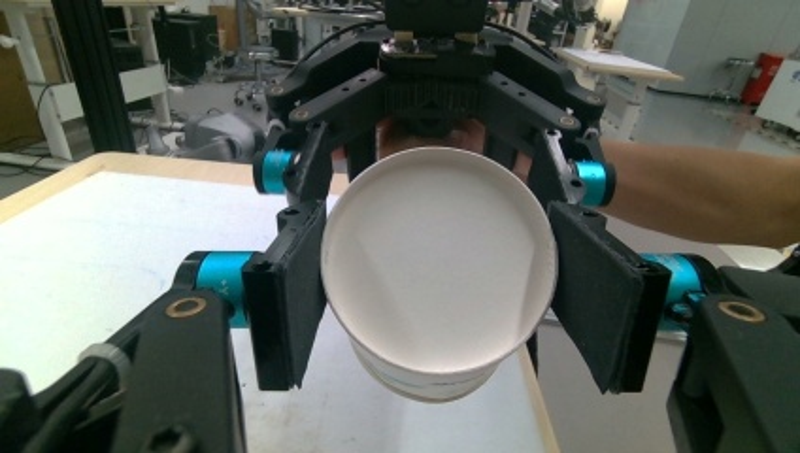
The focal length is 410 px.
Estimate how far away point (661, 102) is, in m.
5.074
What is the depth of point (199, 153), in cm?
181.7
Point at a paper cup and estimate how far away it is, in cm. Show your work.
Pixel: (440, 267)
Edge pixels: (352, 183), (516, 347)
Size in the image = √((516 - 352)² + (347 - 183)²) = 232 px
Physical size ≈ 4.8 cm
Depth = focal length × physical size / size in the image = 410 × 4.8 / 232 = 8.5 cm
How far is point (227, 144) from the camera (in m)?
1.827
